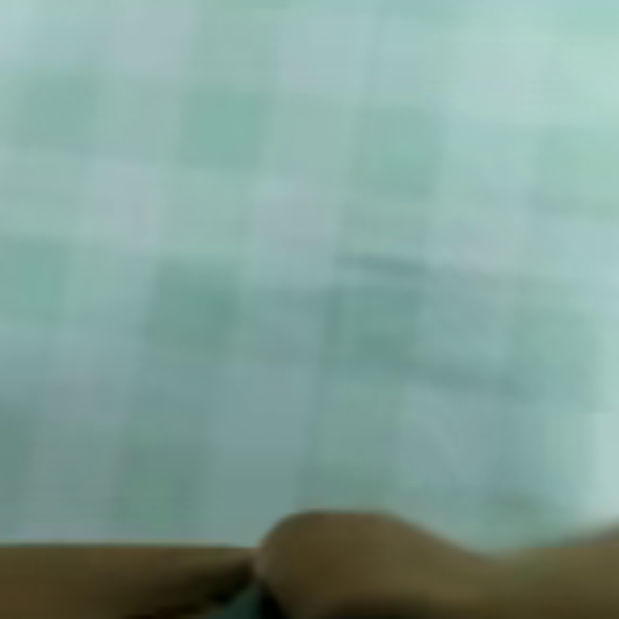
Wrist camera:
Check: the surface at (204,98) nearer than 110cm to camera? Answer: Yes.
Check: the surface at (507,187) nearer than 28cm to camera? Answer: No.
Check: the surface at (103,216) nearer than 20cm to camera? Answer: No.
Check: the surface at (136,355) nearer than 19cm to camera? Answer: No.
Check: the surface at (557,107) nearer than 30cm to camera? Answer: No.
